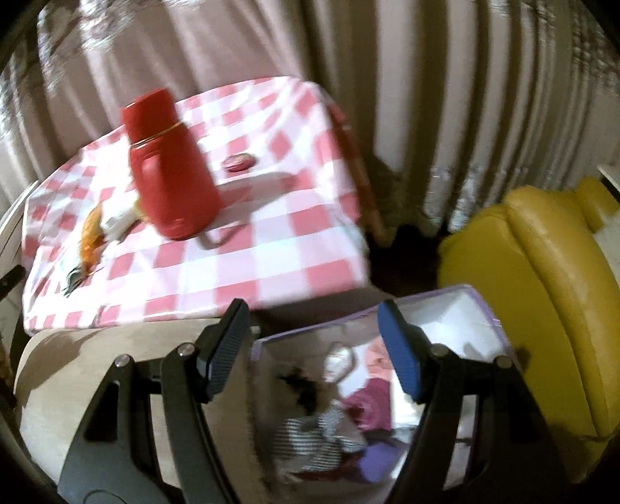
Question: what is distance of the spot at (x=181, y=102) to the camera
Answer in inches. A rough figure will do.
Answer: around 22 inches

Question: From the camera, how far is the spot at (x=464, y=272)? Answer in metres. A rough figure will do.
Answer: around 0.56 metres

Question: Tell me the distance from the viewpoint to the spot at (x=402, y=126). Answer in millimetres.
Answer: around 599 millimetres

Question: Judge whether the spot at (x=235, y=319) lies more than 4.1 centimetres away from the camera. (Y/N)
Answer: Y

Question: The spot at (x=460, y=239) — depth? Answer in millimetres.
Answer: around 583 millimetres

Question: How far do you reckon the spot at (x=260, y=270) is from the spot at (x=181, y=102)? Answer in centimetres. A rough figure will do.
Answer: around 62 centimetres

